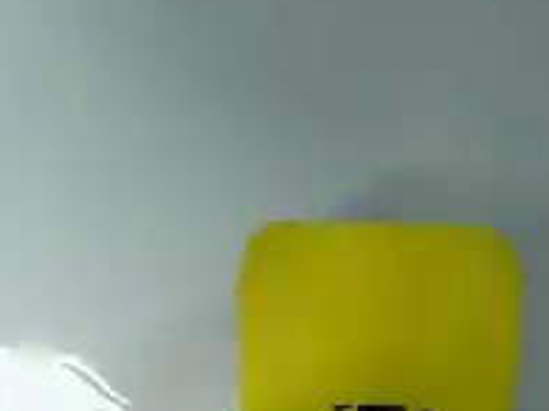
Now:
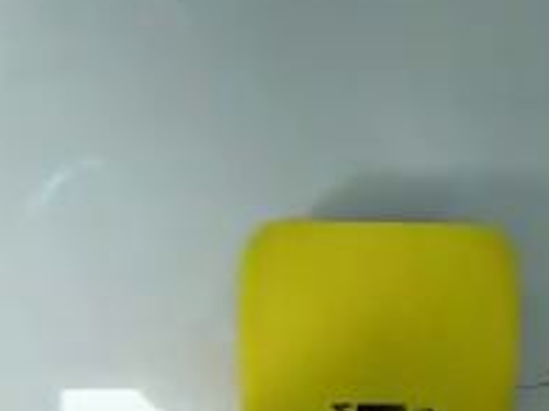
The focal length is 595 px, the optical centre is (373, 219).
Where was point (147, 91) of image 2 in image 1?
[54, 125]
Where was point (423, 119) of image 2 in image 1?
[258, 183]
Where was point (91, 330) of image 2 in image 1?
out of view
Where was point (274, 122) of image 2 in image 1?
[142, 168]
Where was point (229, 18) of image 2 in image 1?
[124, 74]
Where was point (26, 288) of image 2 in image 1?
out of view
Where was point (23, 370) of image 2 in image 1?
out of view
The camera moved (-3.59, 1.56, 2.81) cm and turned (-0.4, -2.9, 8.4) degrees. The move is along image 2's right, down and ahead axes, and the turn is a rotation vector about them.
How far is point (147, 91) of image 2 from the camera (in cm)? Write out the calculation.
In image 1: (54, 125)
Lens distortion: too large to triangulate
Depth ≈ 13.6 cm
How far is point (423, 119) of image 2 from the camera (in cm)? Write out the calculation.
In image 1: (258, 183)
Lens distortion: small
Without the rotation = (258, 183) rotated by (0.4, 2.9, -8.4) degrees = (285, 194)
Disparity in x = 285 - 423 = -138 px
Pixels from centre = 285 - 373 = -88 px
Depth = (focal length · move right - pixels from centre · move ahead) / disparity = (595 · (-3.59) - (-88) · 2.81) / (-138) = (-2136.05 - (-247.28)) / (-138) = -1888.77 / (-138) = 13.7 cm
